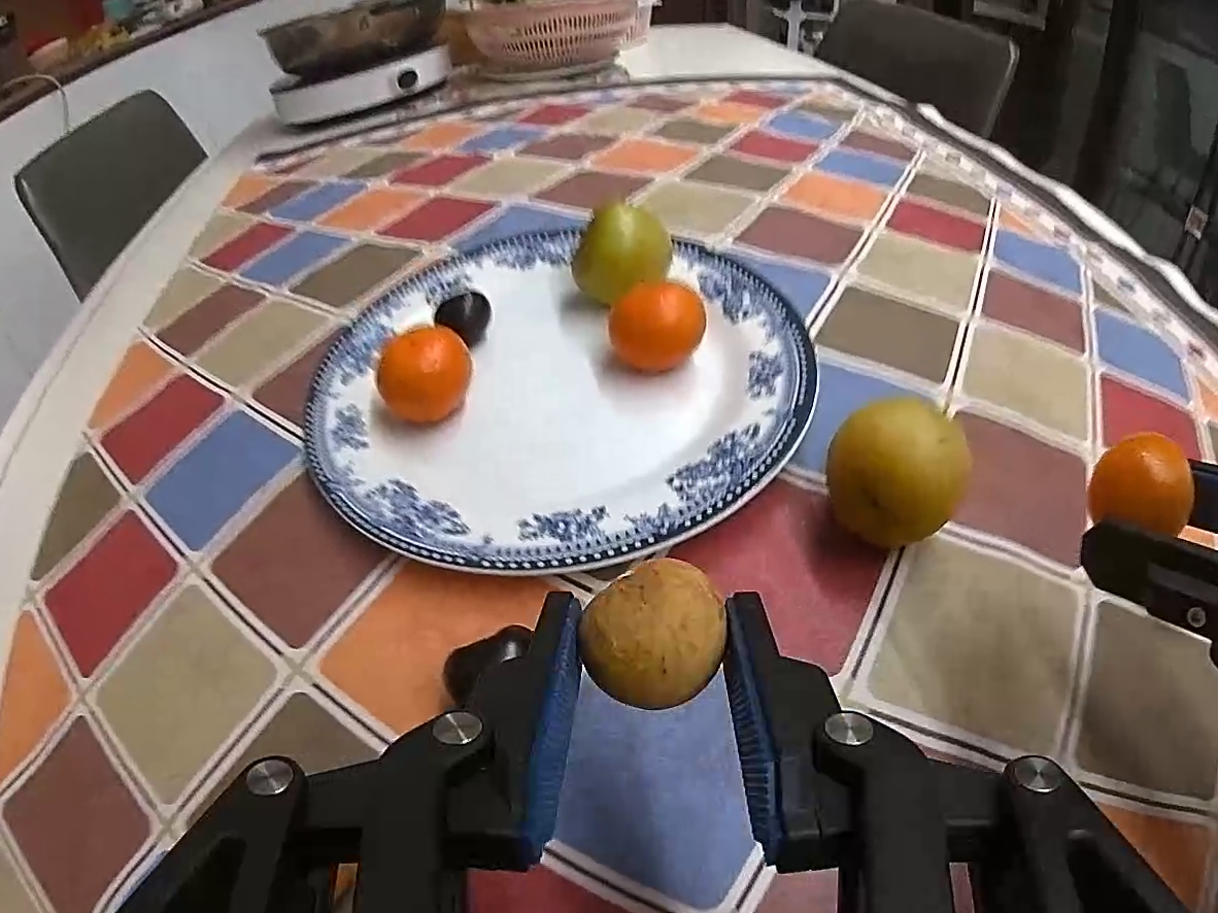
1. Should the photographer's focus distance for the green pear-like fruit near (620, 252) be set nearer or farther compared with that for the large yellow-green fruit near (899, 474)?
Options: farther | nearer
farther
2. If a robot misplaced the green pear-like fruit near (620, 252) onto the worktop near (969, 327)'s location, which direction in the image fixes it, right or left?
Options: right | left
left
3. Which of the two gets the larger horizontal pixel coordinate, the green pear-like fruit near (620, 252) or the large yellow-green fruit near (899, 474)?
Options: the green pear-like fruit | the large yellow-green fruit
the large yellow-green fruit
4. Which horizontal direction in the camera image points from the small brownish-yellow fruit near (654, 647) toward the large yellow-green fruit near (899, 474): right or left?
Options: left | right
right
